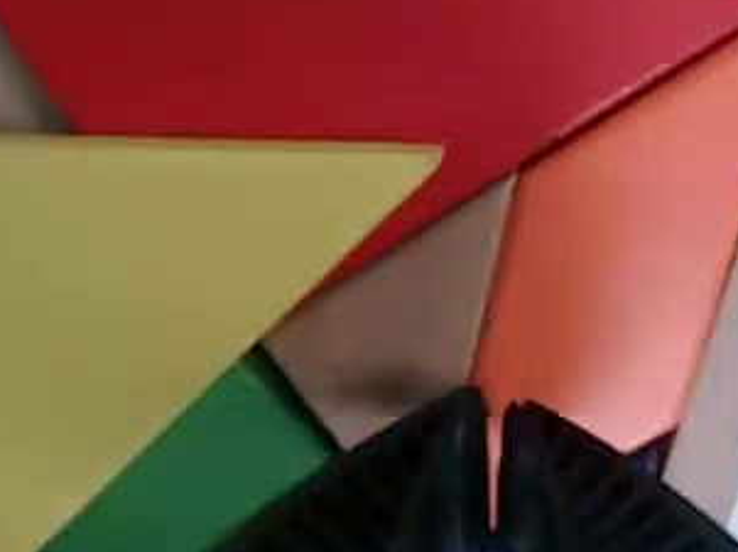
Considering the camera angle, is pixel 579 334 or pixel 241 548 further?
pixel 579 334

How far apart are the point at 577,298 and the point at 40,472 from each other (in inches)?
2.54

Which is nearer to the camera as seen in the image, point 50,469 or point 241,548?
point 241,548

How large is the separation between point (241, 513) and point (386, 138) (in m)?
0.050

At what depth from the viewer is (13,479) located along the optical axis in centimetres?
13.4

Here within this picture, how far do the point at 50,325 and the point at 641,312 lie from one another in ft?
0.216

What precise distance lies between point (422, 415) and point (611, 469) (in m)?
0.022

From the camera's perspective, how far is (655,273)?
124mm

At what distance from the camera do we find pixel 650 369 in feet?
0.418

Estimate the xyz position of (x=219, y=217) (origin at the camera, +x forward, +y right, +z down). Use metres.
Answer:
(0.124, -0.016, -0.006)

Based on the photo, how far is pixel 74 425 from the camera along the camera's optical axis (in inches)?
5.22

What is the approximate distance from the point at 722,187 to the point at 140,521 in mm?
80

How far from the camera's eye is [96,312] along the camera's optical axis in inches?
5.06

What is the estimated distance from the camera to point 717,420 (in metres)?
0.128

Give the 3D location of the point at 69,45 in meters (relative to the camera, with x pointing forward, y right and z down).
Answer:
(0.122, -0.030, -0.024)

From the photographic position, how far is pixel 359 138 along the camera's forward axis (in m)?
0.123

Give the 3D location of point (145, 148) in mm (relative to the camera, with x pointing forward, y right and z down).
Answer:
(122, -23, -13)

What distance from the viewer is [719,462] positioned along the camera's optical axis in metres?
0.130

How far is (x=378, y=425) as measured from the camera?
13.4 centimetres

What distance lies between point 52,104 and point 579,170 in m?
0.058
